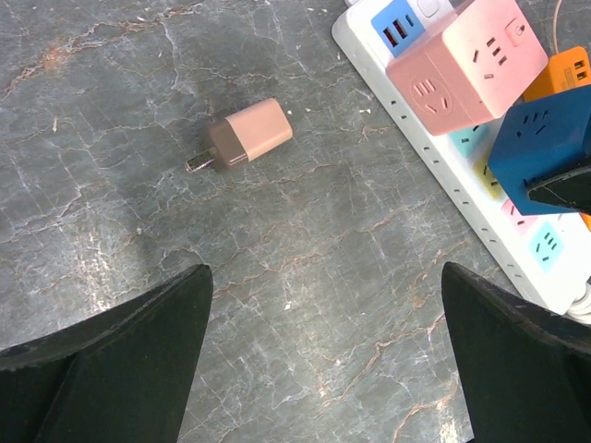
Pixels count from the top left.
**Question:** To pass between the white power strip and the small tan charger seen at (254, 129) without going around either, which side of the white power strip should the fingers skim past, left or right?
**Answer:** left

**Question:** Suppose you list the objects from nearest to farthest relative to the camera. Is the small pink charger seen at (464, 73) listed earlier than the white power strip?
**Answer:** yes

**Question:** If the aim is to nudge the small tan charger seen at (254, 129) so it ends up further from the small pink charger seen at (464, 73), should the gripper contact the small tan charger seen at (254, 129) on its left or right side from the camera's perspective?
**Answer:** right

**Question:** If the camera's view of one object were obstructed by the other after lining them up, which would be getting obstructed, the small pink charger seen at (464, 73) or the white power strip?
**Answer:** the white power strip

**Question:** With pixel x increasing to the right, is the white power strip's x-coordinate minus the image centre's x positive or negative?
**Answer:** positive

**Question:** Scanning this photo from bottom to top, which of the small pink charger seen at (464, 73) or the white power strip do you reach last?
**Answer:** the small pink charger

